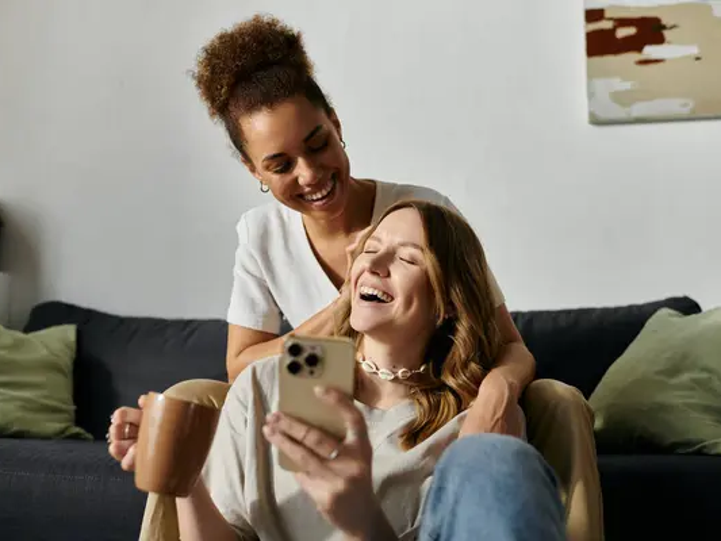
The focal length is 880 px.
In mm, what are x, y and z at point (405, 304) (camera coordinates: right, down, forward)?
(64, 49, 1255)

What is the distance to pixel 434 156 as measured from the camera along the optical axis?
2506mm

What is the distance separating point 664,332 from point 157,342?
133cm

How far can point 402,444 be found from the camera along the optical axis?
1196 millimetres

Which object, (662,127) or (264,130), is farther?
(662,127)

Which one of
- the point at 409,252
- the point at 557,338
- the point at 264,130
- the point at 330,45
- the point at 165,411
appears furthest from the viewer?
the point at 330,45

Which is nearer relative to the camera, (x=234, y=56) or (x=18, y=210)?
(x=234, y=56)

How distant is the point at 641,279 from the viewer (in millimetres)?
2354

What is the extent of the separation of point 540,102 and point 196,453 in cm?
180

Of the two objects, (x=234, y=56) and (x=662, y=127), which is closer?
(x=234, y=56)

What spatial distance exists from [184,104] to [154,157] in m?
0.19

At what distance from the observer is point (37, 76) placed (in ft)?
9.22

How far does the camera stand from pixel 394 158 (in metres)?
2.54

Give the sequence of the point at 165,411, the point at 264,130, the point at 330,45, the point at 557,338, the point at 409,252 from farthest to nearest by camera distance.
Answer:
the point at 330,45 → the point at 557,338 → the point at 264,130 → the point at 409,252 → the point at 165,411

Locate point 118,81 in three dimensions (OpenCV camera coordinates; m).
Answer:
(-0.75, -0.59, 2.75)

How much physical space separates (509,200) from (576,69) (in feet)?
1.35

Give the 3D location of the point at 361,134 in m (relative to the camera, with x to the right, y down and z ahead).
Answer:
(0.00, -0.40, 2.56)

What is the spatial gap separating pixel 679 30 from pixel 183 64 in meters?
1.45

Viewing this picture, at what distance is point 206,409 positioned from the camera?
36.8 inches

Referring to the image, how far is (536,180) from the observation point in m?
2.43

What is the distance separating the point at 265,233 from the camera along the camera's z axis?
1.80 metres

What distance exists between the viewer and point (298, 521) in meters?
1.15

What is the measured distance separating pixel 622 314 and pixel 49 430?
4.73 ft
